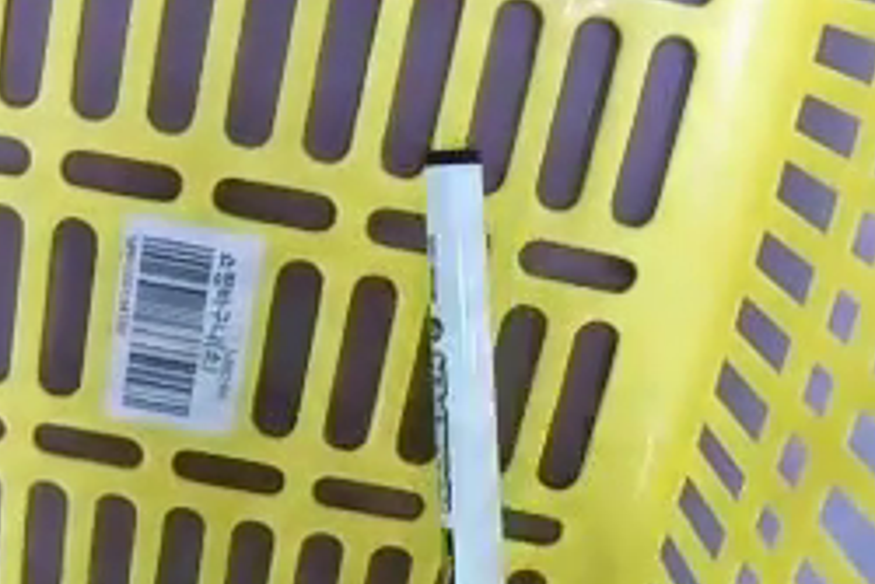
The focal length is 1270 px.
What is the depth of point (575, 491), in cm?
24.6
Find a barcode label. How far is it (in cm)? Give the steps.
Position in the image: (173, 312)
Edges: (116, 316), (245, 333)
Apparent size = √((245 - 116)² + (333 - 316)²) = 130 px
Physical size ≈ 2.4 cm
Distance = focal length × physical size / apparent size = 1270 × 2.4 / 130 = 23.4 cm
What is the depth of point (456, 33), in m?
0.21
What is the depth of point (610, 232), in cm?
22.3
